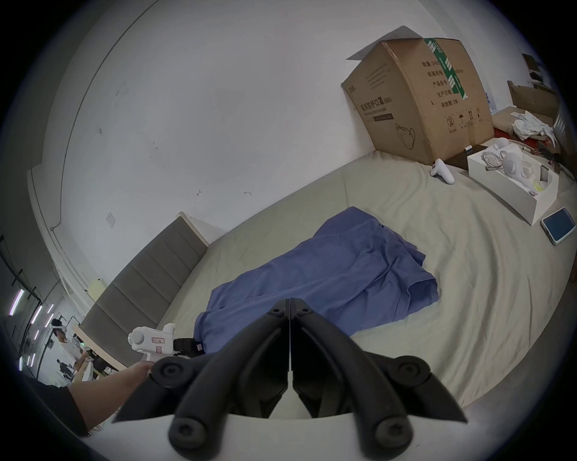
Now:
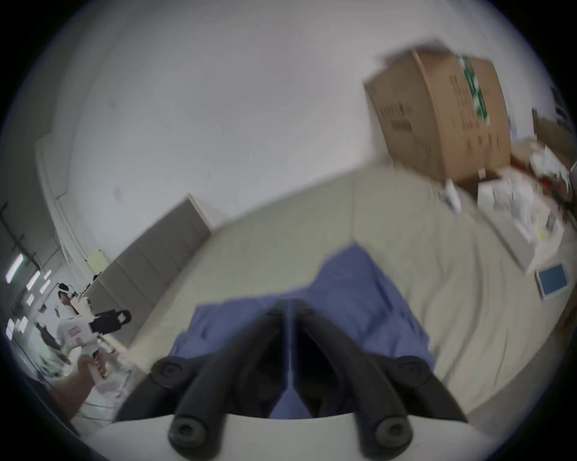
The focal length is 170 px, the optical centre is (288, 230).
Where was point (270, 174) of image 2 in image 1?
[260, 183]
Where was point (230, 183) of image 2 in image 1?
[222, 197]
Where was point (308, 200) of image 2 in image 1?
[301, 203]
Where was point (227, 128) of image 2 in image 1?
[214, 142]
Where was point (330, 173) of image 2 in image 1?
[320, 175]
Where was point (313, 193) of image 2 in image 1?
[305, 195]
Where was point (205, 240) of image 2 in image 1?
[202, 256]
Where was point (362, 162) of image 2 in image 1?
[349, 160]
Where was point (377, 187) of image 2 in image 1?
[367, 178]
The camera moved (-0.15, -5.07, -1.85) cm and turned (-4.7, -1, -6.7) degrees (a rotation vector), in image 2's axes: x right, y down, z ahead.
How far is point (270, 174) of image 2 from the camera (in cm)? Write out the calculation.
Match in image 1: (260, 183)
Lens distortion: small
With the camera's turn undone = (260, 183) rotated by (4.7, 1, 6.7) degrees = (269, 165)
Shift in y = 165 - 174 = -9 px, too small to triangulate
Estimated depth ≈ 115.1 cm
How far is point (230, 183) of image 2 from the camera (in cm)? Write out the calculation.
Match in image 1: (222, 197)
Lens distortion: small
With the camera's turn undone = (222, 197) rotated by (4.7, 1, 6.7) degrees = (229, 175)
Shift in y = 175 - 183 = -8 px, too small to triangulate
Estimated depth ≈ 122.1 cm
